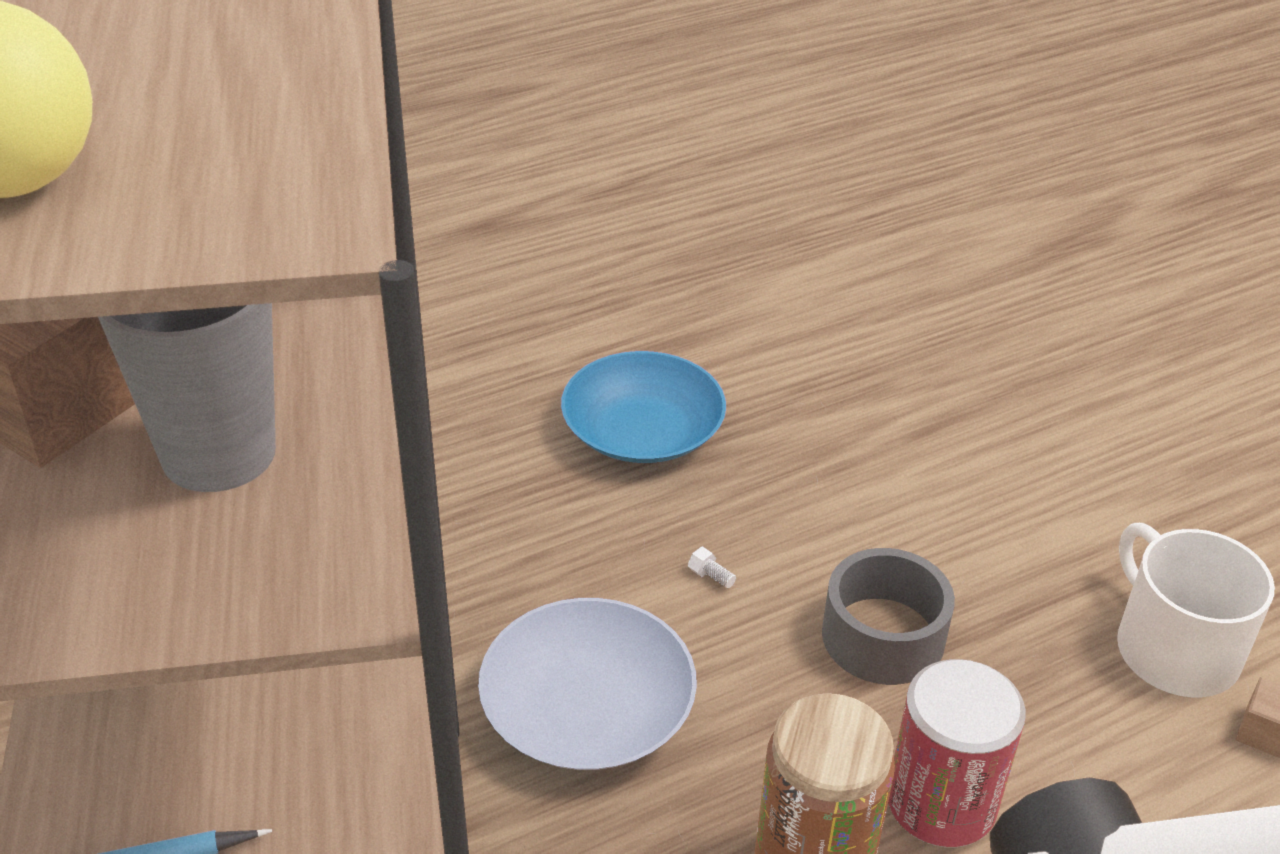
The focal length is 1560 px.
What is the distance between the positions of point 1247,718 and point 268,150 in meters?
0.808

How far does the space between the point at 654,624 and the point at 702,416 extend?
0.253 metres

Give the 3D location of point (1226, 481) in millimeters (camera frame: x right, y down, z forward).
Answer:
(488, 45, 1295)

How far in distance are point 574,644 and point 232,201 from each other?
2.103 ft

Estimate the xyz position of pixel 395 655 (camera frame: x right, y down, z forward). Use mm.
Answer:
(-102, 95, 650)

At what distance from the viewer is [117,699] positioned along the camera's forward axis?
2.807 ft

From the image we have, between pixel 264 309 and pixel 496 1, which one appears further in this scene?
pixel 496 1

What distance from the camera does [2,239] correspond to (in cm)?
53.1

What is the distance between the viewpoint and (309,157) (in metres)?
0.574

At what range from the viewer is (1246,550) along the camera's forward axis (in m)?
1.122

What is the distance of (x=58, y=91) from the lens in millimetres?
520

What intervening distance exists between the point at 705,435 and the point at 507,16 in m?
0.809

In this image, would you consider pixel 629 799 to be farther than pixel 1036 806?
Yes

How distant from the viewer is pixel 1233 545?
1.129 metres

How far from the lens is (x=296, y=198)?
1.816ft

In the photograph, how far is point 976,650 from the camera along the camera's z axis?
1.152m

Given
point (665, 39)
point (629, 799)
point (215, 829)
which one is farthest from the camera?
point (665, 39)
